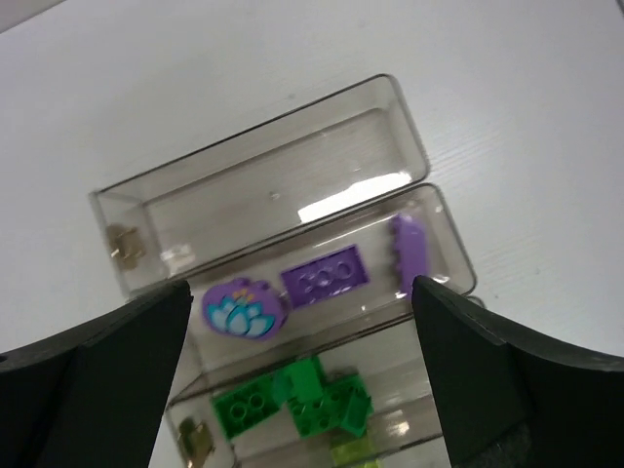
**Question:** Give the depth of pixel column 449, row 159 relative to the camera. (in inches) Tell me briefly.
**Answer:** 12.2 inches from the camera.

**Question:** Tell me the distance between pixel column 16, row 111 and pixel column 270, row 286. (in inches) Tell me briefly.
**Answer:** approx 11.2 inches

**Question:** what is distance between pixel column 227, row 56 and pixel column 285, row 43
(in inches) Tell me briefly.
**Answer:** Around 2.0 inches, point to point.

